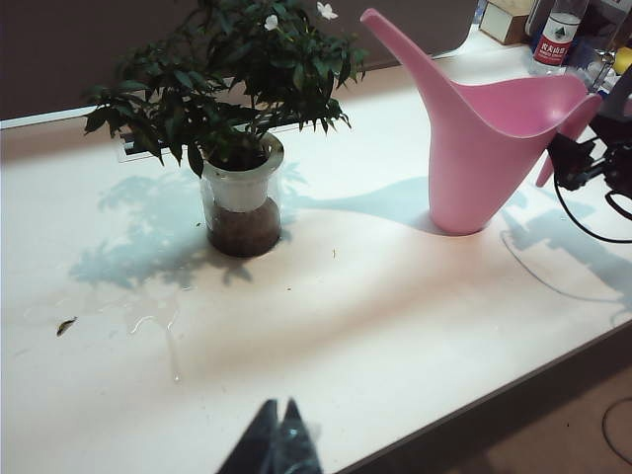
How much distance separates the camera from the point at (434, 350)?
53.1 centimetres
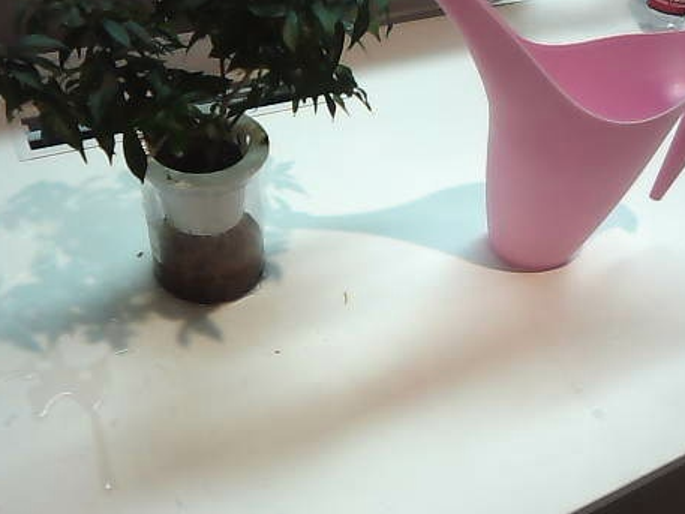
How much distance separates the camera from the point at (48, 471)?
48.2 centimetres
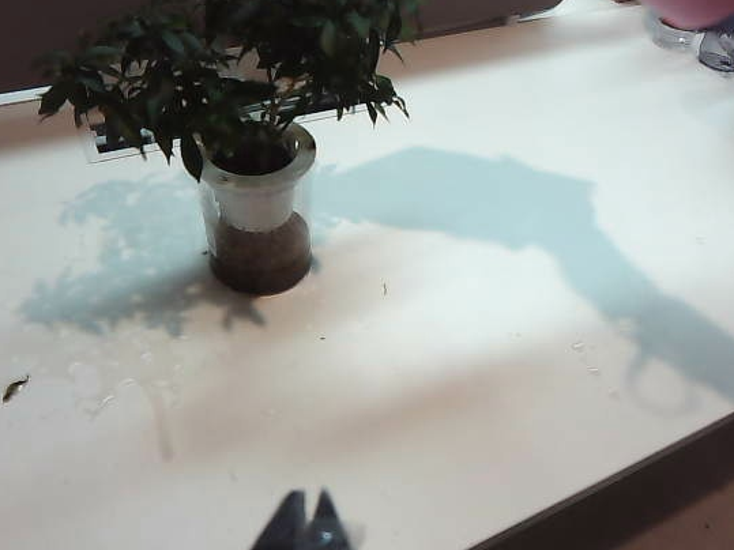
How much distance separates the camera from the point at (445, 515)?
47.1 centimetres
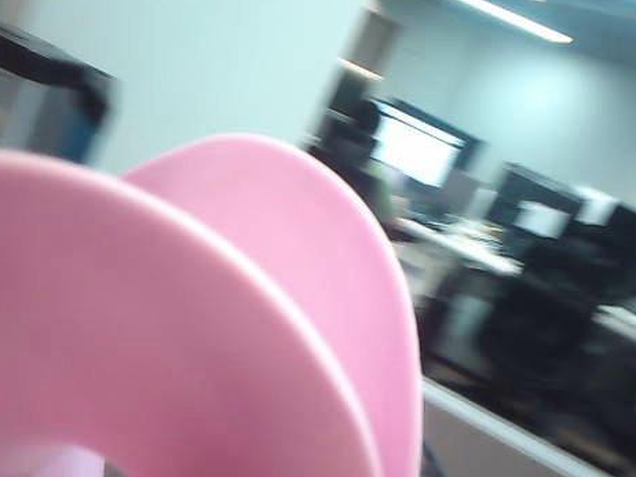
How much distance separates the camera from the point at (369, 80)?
504.0 centimetres
